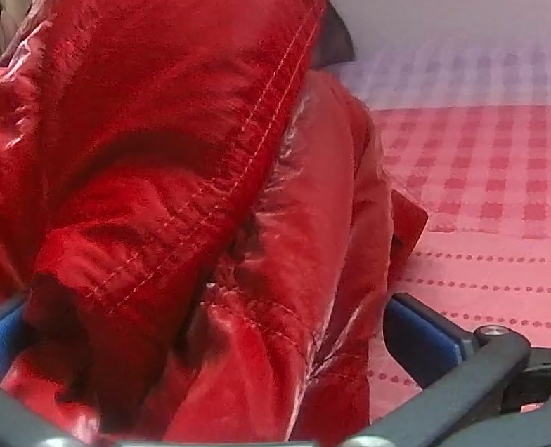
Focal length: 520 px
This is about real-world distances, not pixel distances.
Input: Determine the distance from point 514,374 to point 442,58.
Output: 0.475 m
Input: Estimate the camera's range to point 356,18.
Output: About 0.531 m.
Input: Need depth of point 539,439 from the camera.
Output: Close to 0.061 m.
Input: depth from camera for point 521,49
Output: 0.456 m, roughly.
